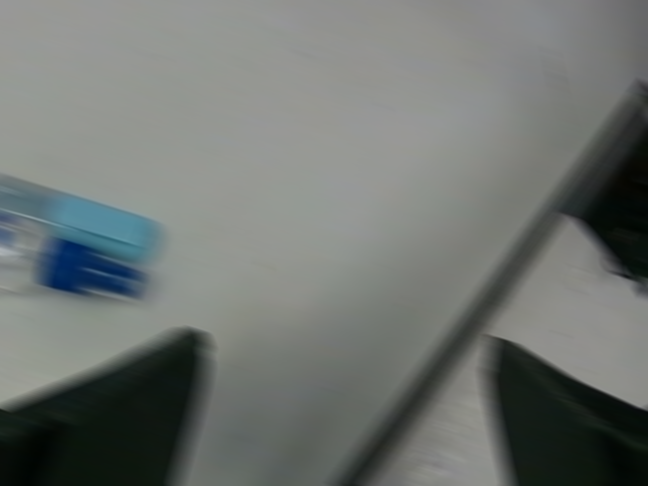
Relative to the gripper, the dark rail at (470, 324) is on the right.
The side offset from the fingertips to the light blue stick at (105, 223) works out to 11.7 centimeters left.
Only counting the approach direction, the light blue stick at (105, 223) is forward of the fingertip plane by 9.7 centimeters.
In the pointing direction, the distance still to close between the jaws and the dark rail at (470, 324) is 11.5 centimeters.
